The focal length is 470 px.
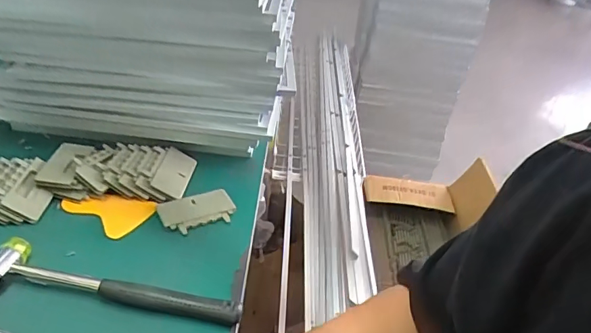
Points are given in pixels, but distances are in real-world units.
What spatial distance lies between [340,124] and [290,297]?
17.26 inches

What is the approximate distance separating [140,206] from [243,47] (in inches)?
8.74

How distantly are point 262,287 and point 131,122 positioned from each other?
2.103ft

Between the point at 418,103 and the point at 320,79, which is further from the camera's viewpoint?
the point at 418,103

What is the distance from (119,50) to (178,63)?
0.223ft

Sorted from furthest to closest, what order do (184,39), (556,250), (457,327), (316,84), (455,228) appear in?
(316,84) → (455,228) → (184,39) → (457,327) → (556,250)

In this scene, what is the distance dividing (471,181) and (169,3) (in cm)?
93.2

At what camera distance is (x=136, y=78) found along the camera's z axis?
55.7 cm

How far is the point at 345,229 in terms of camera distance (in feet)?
3.371

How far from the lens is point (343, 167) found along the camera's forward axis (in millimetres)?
967

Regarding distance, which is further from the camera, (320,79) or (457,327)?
(320,79)

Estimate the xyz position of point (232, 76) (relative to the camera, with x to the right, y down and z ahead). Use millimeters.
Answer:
(-74, -107, 553)

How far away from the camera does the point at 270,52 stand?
0.556 meters

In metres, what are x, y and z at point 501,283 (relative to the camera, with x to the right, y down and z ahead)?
(0.128, 0.073, 0.291)

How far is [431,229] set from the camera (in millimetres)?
1230

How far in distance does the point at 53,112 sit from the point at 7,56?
79 millimetres

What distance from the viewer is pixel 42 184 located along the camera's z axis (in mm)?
530

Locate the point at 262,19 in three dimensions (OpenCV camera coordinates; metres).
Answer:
(-0.036, -0.161, 0.513)

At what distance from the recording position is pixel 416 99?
163.9 cm

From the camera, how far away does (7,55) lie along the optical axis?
1.796 feet

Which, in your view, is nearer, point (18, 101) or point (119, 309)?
point (119, 309)

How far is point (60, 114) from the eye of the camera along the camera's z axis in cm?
58.2

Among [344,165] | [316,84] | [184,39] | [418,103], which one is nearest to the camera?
[184,39]
